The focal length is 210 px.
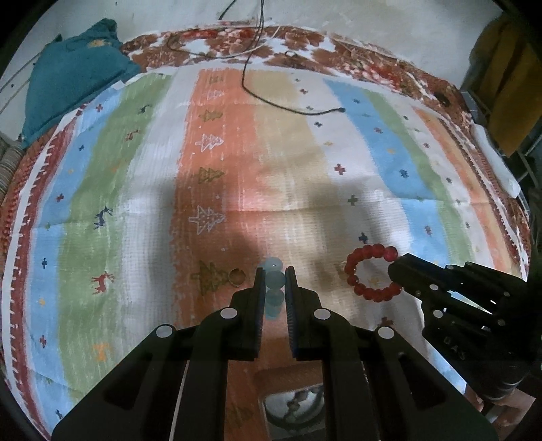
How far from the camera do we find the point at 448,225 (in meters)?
0.296

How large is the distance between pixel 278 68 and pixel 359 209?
0.434 m

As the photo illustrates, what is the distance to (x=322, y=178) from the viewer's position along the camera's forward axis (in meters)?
0.283

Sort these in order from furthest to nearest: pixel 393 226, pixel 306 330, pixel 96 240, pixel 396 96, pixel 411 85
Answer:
1. pixel 411 85
2. pixel 396 96
3. pixel 393 226
4. pixel 96 240
5. pixel 306 330

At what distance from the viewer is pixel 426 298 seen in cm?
10.9

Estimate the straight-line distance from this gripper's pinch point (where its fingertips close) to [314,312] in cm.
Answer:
5.7

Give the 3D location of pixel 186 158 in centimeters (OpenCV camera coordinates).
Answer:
(-12.1, -9.0, 26.0)

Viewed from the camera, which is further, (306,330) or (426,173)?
(426,173)

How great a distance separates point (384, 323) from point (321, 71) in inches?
24.51

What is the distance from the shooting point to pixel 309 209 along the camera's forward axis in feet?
0.846

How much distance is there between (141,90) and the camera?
12.79 inches

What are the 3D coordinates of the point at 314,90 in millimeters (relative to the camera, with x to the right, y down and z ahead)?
(92, -305, 402)

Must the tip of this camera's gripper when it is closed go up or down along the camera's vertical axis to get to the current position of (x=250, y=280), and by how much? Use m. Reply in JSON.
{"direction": "down", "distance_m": 0.024}

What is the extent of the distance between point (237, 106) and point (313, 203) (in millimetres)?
228

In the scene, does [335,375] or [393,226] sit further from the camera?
[393,226]

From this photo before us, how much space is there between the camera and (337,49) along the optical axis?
53.9cm

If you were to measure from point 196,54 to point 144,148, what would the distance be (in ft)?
1.350

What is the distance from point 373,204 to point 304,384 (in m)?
0.244

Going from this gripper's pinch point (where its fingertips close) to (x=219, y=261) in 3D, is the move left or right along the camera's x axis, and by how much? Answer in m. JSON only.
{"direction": "left", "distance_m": 0.057}

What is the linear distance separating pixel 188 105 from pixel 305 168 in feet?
0.803

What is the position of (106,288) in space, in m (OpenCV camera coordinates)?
(-0.189, 0.073, 0.170)

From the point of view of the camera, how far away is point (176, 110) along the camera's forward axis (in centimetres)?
30.4

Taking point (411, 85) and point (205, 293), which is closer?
point (205, 293)

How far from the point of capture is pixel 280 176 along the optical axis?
0.897 ft

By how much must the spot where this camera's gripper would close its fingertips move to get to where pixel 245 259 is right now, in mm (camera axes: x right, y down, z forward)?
(-31, 2, 87)

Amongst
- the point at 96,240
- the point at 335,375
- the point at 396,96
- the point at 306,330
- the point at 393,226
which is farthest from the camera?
the point at 396,96

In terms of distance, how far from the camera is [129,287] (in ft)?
0.580
